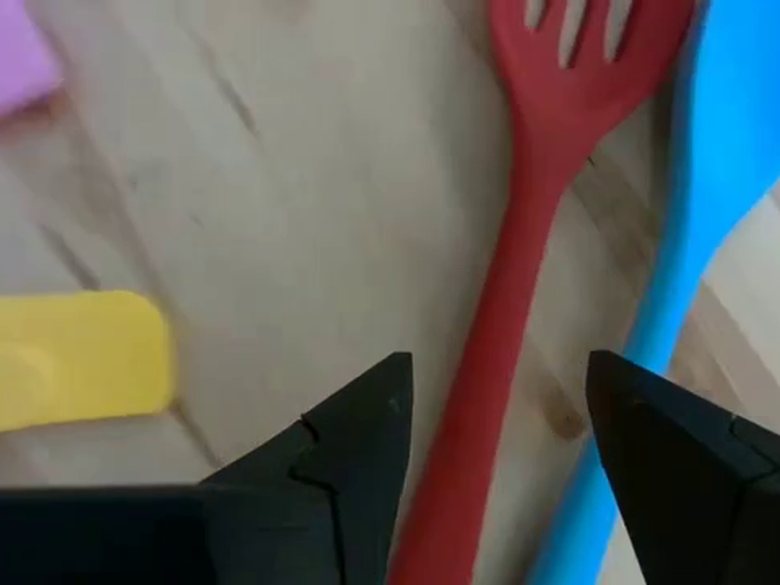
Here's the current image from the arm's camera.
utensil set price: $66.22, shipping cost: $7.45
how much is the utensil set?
$66.22

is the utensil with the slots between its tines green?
no, the utensil with the tines is red.

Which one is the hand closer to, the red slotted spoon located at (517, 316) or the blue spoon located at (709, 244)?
red slotted spoon

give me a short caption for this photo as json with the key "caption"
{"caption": "Colorful utensils on a wooden surface beneath a black gripper"}

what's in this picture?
a red fork-like utensil and a blue utensil lie side by side on a wooden surface between black gripper fingers, with a yellow object and a bit of something purple off to the left.

